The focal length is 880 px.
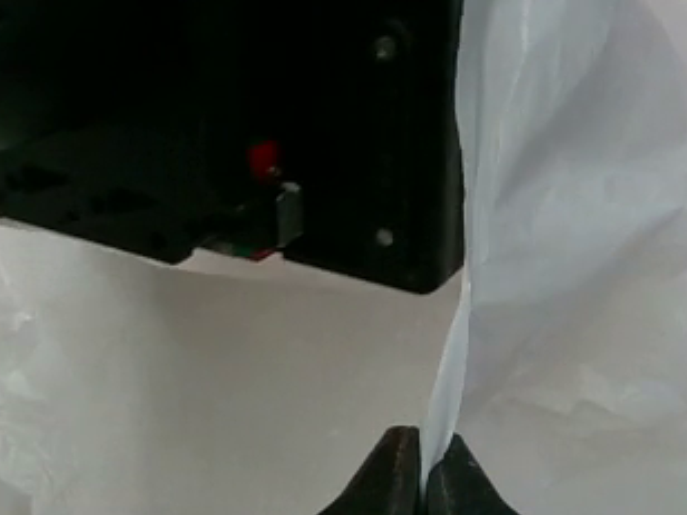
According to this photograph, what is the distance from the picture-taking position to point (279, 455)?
0.886 feet

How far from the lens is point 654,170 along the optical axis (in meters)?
0.242

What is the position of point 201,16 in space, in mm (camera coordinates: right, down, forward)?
(-19, -33, 125)

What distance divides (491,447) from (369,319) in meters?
0.066

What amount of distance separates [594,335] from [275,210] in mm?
125

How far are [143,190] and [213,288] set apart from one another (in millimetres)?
144

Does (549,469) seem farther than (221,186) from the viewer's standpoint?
Yes

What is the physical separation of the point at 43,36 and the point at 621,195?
16.8 centimetres

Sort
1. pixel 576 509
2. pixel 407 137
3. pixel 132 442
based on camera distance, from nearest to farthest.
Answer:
pixel 407 137 < pixel 576 509 < pixel 132 442

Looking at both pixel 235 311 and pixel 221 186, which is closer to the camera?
pixel 221 186

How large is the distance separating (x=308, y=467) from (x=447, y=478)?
161 millimetres

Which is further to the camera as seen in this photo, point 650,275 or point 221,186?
point 650,275

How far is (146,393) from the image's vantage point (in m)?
0.280

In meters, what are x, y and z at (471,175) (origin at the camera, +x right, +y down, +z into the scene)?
(0.021, -0.013, 0.142)

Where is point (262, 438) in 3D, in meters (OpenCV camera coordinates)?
(-0.025, 0.056, 0.273)

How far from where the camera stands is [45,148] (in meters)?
0.158

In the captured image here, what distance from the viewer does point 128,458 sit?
274 mm

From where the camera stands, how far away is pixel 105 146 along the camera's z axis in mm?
147

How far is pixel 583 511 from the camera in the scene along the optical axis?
22.1 cm

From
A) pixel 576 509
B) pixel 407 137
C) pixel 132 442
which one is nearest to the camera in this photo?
pixel 407 137

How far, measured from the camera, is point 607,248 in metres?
0.235

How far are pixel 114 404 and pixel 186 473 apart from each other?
32 mm

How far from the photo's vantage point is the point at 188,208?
0.142 metres
